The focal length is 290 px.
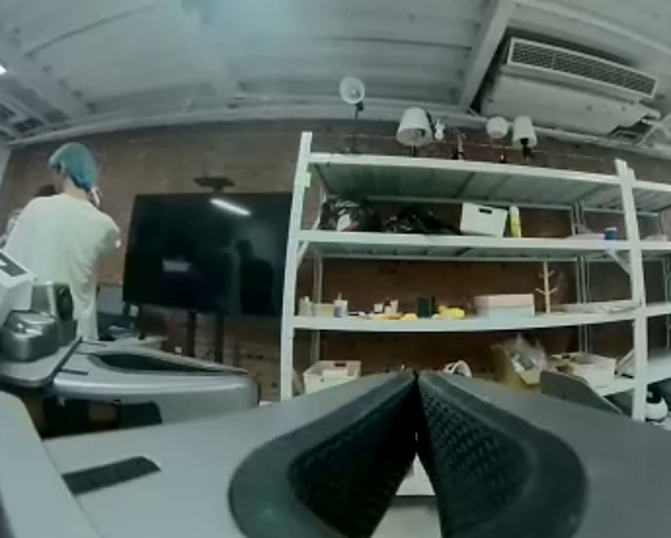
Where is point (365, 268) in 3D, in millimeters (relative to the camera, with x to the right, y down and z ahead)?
(271, -6, 2730)

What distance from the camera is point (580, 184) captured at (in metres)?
1.79

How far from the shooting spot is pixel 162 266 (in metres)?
2.41

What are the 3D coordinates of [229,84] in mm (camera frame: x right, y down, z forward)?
(-1307, -2003, 3012)

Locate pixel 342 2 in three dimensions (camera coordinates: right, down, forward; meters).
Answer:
(-0.079, -2.157, 1.892)

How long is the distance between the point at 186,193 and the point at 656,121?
16.329ft

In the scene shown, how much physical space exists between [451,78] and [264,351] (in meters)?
3.37

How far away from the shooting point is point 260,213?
7.511 feet

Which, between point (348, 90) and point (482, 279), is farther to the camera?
point (482, 279)

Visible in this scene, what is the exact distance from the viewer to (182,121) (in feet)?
10.33

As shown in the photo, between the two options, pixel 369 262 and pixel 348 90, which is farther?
pixel 369 262

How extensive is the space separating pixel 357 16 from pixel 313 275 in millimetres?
2347

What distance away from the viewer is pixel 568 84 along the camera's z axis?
1825 millimetres

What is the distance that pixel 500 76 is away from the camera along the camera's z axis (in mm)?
1958

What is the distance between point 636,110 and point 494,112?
5.322 feet

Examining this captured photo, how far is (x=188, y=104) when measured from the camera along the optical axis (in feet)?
9.86

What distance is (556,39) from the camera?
5.548 feet

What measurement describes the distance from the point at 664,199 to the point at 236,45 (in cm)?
473.3

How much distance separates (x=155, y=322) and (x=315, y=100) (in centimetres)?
274.4

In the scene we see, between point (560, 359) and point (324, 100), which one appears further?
point (324, 100)

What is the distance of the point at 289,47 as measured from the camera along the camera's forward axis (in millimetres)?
2495
